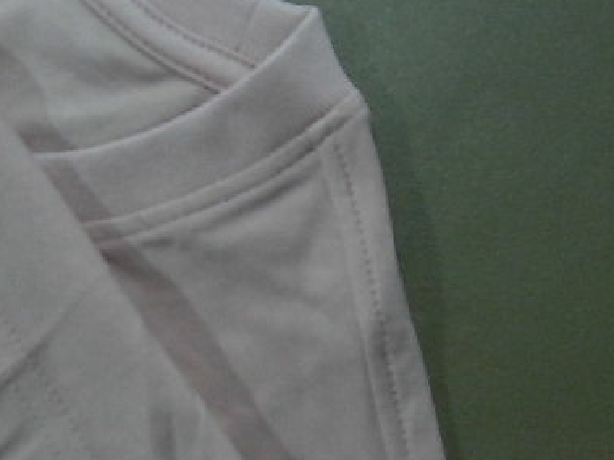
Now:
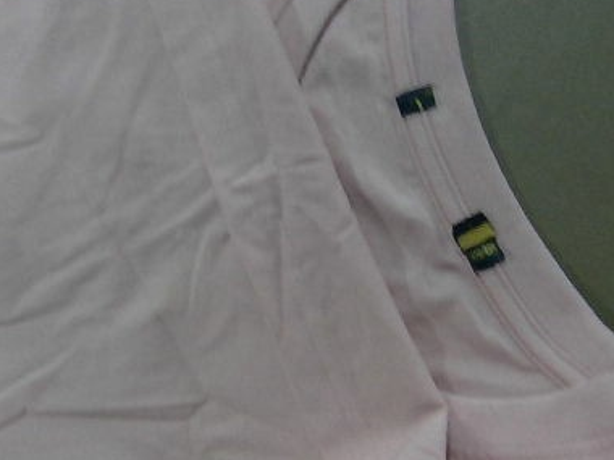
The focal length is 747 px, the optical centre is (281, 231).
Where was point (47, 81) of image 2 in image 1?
out of view
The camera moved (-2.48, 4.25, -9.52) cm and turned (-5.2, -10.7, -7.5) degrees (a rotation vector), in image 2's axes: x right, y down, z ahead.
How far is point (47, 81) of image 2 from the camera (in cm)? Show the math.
In image 1: out of view, so can't triangulate
Estimated depth ≈ 28.8 cm
